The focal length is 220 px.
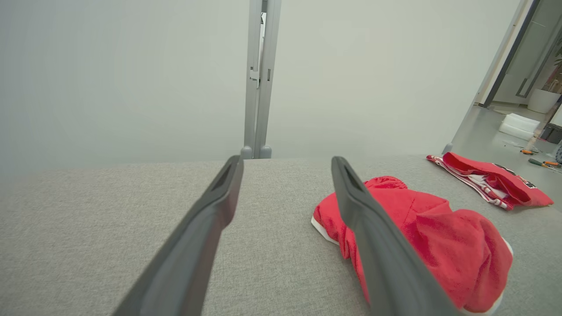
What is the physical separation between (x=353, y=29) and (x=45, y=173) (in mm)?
809

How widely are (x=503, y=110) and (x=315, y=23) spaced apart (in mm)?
4926

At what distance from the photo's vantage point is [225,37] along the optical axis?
1.875 ft

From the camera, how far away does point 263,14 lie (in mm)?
579

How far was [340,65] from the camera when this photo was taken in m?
0.70

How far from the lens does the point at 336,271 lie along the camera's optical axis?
0.23 metres

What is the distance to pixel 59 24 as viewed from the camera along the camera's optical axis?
45.4 cm

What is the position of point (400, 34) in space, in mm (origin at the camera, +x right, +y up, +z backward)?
(401, 398, -709)

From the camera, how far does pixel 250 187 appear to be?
34.5 cm

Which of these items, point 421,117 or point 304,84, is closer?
point 304,84

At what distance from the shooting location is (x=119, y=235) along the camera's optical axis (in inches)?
9.38

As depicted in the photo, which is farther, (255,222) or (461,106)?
(461,106)

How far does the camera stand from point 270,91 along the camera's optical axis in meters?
0.68

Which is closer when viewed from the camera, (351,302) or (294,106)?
(351,302)

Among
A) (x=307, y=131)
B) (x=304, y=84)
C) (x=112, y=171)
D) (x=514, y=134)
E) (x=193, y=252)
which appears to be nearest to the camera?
(x=193, y=252)

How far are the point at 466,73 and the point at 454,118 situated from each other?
0.678 ft

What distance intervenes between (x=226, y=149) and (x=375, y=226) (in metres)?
0.70

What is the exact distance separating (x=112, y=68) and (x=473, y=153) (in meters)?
2.52

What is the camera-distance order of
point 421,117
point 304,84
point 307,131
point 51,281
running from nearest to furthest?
point 51,281
point 304,84
point 307,131
point 421,117

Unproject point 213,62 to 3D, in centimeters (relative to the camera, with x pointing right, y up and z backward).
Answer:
(-18.8, 24.8, -59.2)

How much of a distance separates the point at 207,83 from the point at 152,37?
0.553 feet

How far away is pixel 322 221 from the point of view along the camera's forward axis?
26.9 cm

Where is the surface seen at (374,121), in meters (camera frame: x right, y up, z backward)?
(0.374, 0.123, -0.856)
